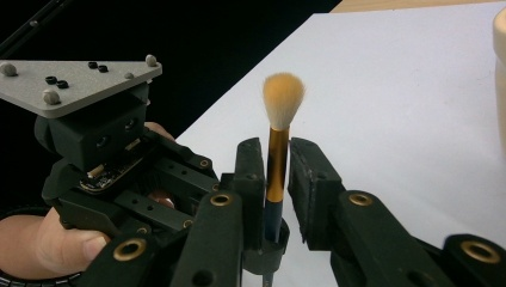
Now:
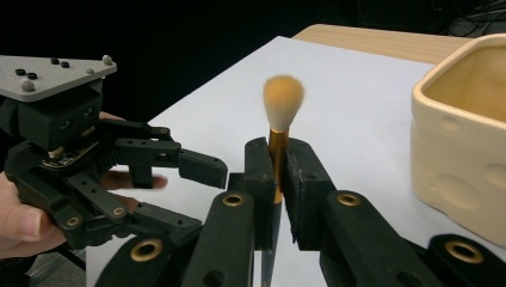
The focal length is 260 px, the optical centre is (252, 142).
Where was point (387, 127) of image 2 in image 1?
[457, 87]
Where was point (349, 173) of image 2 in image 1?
[412, 148]
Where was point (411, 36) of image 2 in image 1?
out of view
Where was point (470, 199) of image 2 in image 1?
out of view
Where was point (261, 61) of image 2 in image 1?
[299, 43]
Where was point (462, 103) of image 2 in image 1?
out of view
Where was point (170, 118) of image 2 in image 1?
[213, 116]
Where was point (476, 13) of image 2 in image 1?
out of view
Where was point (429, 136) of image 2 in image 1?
out of view
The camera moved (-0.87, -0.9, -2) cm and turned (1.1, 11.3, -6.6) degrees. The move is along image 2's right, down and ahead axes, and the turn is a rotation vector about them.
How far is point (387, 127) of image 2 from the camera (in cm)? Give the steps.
Match in image 1: (457, 87)
Lens distortion: small
With the camera's turn undone = (457, 87) rotated by (-1.1, -11.3, 6.6) degrees = (388, 117)
Disparity in y = 117 - 127 = -10 px
Pixels from centre = 117 - 142 = -25 px
Depth = (focal length · move down - pixels from centre · move ahead) / disparity = (260 · (-0.9) - (-25) · (-2)) / (-10) = (-234 - 50) / (-10) = -284 / (-10) = 28.4 cm
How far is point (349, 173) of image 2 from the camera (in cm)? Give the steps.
Match in image 1: (412, 148)
Lens distortion: small
With the camera's turn undone = (412, 148) rotated by (-1.1, -11.3, 6.6) degrees = (347, 166)
Disparity in y = 166 - 173 = -7 px, too small to triangulate
Depth ≈ 26.6 cm
